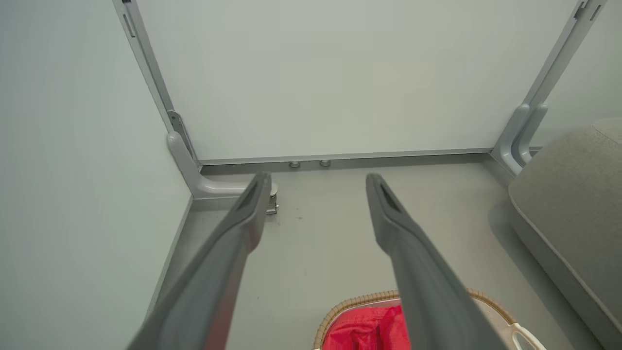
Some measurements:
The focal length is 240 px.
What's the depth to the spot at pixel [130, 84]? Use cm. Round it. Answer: Looks like 36 cm.
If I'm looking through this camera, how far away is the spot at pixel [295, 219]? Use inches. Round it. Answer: It's 25 in away.
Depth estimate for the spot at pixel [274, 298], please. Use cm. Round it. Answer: It's about 48 cm away.
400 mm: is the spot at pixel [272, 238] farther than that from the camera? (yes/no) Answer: yes
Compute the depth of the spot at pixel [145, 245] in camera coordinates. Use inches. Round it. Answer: Looks like 15 in.
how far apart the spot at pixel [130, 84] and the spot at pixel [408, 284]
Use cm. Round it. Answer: I get 46 cm.
